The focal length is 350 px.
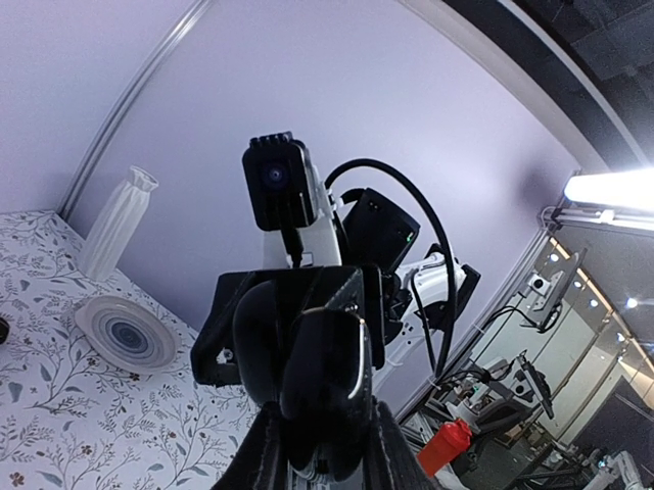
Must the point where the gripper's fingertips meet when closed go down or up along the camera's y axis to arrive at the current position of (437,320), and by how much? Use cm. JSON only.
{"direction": "down", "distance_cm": 7.5}

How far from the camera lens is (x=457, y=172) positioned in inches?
30.02

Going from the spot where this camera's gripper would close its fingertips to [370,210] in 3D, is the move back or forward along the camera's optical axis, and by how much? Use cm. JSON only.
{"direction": "forward", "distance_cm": 17.5}

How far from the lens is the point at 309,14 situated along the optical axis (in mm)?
709

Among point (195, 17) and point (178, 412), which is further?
point (195, 17)

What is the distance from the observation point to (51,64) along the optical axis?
0.43m

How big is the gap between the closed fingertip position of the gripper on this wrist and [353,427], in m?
0.03

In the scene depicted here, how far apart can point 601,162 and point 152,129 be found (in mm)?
2881

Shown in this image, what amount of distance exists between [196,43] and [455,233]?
76.6 centimetres

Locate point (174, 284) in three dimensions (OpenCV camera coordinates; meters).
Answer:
(-0.351, 0.104, 0.765)

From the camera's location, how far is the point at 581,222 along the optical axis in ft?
2.04

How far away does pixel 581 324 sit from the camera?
3.51 metres

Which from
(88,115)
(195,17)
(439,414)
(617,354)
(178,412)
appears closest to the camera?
(178,412)

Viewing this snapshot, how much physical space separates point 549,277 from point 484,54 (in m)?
1.83

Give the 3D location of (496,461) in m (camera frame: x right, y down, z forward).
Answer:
(2.009, 2.591, 3.157)

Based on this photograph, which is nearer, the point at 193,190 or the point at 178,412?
the point at 178,412

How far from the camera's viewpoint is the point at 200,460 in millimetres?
411

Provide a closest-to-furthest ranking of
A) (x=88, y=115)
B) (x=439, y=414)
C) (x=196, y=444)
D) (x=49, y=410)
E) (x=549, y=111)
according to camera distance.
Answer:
(x=49, y=410) < (x=196, y=444) < (x=88, y=115) < (x=439, y=414) < (x=549, y=111)

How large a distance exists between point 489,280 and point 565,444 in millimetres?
3250

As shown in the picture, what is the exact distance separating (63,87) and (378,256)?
663 mm

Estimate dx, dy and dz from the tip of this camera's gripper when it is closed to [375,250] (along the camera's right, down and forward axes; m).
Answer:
(0.039, -0.044, 0.173)

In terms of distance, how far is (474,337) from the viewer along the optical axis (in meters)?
0.80

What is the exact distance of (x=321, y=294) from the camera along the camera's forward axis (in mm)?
160

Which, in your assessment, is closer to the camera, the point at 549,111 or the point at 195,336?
the point at 195,336

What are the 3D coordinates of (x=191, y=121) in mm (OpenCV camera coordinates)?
(-302, -270, 728)

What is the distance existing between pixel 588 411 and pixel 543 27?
14.815ft

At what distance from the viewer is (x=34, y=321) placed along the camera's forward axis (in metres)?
0.39
